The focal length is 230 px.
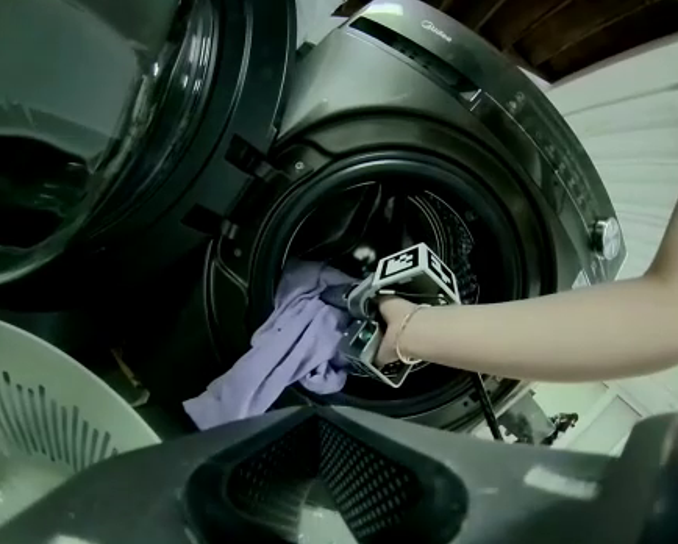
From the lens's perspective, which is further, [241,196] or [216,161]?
[241,196]

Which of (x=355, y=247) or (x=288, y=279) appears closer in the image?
(x=288, y=279)

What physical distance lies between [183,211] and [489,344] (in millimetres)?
309

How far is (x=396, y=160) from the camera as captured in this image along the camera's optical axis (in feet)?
0.872

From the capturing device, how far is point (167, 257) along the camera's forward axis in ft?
0.720

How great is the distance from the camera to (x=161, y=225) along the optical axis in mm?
195

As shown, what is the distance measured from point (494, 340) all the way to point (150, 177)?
0.316m

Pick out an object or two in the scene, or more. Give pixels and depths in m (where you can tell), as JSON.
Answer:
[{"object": "machine", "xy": [397, 119], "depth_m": 0.251}, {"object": "open door", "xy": [28, 91]}]

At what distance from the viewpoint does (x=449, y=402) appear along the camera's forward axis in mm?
326

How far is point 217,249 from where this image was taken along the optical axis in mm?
286

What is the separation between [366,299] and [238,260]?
0.173 meters

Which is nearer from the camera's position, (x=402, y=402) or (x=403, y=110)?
(x=403, y=110)

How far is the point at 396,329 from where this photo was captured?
0.248 meters

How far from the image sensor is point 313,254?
72.5 centimetres

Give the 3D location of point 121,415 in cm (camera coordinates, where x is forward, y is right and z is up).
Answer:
(12.2, -17.2, -11.3)

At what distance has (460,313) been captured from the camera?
0.702ft

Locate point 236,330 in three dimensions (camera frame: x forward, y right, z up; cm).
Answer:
(31.1, -14.5, -8.3)

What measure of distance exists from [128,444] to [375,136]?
15.78 inches
